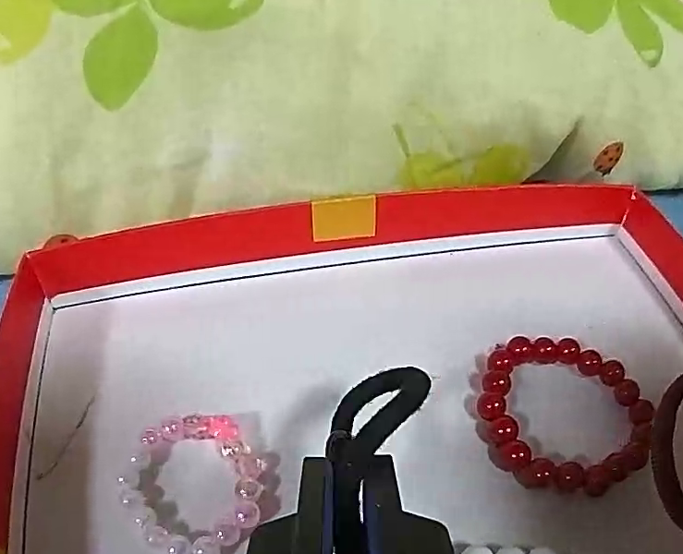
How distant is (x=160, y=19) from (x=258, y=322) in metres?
0.125

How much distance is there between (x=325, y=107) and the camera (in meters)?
0.218

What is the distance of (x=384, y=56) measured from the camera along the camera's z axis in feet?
0.705

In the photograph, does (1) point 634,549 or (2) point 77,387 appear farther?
(2) point 77,387

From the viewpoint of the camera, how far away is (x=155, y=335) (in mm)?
197

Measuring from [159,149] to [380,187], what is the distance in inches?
3.62

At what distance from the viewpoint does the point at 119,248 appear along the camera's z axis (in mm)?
204

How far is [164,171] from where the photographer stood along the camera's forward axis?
220 millimetres

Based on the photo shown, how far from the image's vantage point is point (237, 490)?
0.153m

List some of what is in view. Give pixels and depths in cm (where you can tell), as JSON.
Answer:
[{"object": "green flowered pillow", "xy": [247, 64], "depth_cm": 20.9}, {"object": "pink bead bracelet", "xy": [201, 488]}, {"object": "black hair tie", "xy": [381, 401]}, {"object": "red box lid", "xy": [339, 216], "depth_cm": 21.9}, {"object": "red bead bracelet", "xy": [561, 428]}]

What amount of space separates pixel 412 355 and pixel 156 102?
13.8cm

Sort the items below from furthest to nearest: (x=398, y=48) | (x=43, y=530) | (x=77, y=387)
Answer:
(x=398, y=48) → (x=77, y=387) → (x=43, y=530)

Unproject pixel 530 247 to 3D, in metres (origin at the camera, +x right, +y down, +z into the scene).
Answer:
(0.082, -0.013, 0.236)

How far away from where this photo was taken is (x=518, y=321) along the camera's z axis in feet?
0.676

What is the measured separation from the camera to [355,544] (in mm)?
109

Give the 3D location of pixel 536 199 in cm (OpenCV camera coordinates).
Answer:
(8.3, -3.4, 23.2)

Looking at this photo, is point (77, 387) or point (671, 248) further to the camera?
point (671, 248)

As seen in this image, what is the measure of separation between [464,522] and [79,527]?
114 millimetres
